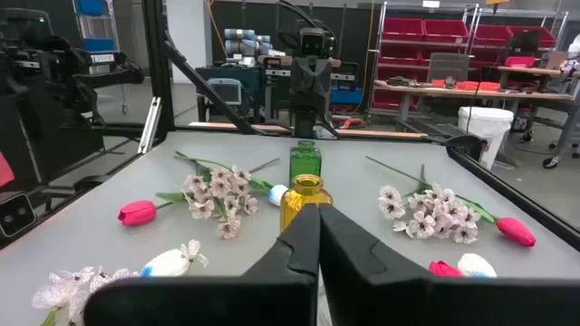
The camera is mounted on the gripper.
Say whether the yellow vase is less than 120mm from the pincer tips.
No

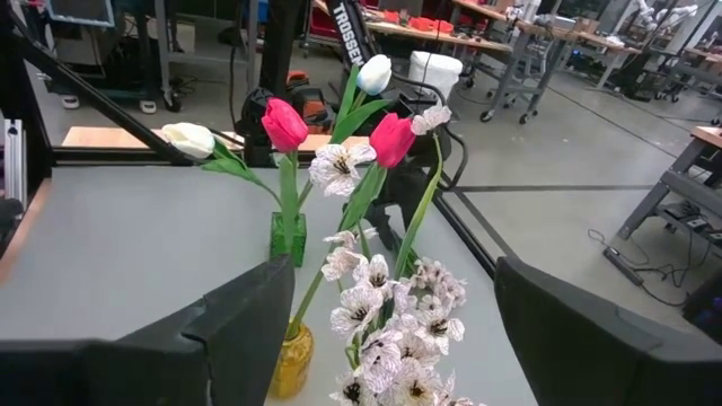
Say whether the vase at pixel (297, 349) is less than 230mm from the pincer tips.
No

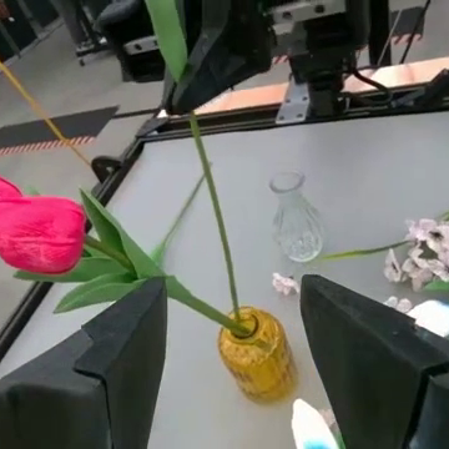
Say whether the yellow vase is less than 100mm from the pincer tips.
No

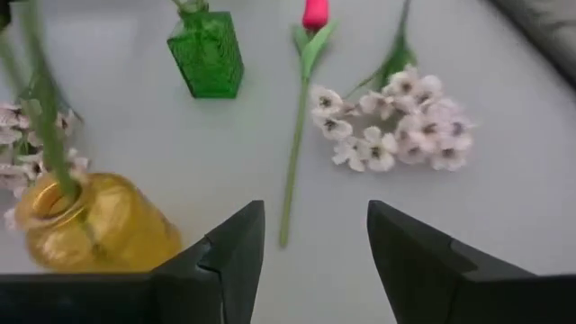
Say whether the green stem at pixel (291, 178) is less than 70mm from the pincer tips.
No

